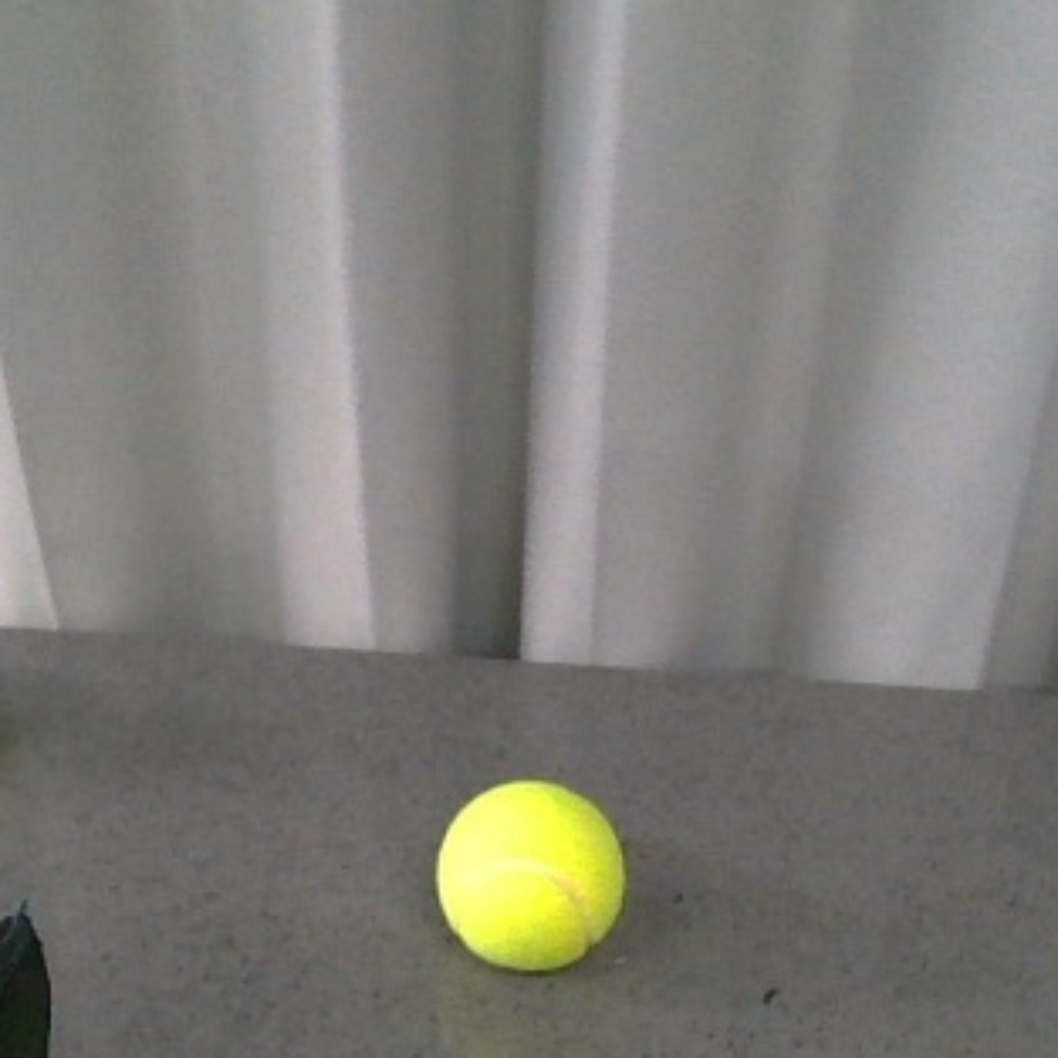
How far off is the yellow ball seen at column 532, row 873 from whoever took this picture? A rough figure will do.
Looks like 46 centimetres.
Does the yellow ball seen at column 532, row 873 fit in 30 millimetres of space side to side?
No.
